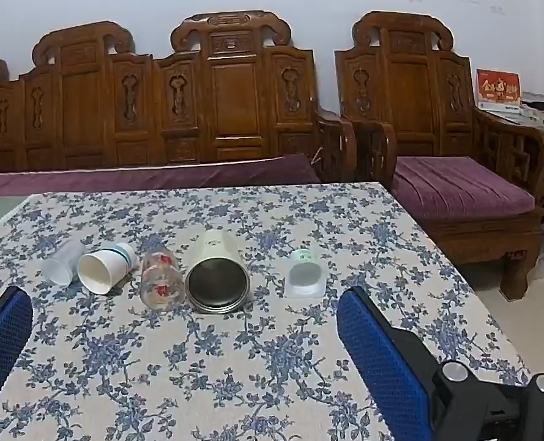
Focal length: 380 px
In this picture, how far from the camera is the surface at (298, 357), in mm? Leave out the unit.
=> 454
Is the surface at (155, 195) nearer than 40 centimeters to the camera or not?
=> No.
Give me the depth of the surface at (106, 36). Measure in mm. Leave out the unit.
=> 1443
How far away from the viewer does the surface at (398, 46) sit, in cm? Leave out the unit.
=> 152.9
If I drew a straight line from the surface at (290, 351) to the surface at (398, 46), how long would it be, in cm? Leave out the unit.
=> 152.9
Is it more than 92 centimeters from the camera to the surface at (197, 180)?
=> Yes.
